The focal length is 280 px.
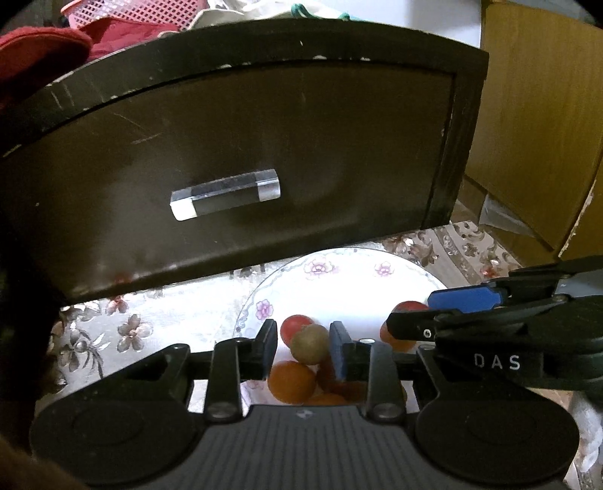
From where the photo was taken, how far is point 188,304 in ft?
0.815

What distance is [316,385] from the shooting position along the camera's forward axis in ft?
0.559

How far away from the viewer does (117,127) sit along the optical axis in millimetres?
155

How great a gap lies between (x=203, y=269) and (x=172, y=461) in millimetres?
248

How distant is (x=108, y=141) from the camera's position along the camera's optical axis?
15.9 centimetres

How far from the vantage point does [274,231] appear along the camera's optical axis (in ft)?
0.881

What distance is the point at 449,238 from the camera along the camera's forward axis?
296mm

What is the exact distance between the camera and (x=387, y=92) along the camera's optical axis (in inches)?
7.77

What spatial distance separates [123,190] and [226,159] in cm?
9.0

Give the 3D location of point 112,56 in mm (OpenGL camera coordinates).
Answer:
(-128, 137, -115)

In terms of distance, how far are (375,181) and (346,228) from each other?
6.0 cm

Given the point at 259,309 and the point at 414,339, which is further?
the point at 259,309

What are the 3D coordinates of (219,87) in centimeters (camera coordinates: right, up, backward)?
(-5.9, 12.2, -16.3)

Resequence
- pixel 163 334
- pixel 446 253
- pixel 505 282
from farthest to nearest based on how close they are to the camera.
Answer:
pixel 446 253 → pixel 163 334 → pixel 505 282

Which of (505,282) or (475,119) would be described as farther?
(475,119)

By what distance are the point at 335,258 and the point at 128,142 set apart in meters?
0.199

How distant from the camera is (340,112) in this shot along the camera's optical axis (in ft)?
0.663

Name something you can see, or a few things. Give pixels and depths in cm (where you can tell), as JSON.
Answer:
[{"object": "tan fruit", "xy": [310, 344], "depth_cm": 17.5}, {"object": "pink plastic basket", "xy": [132, 11]}, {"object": "clear handle", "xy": [225, 194]}, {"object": "floral plate", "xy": [341, 281], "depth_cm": 24.8}]
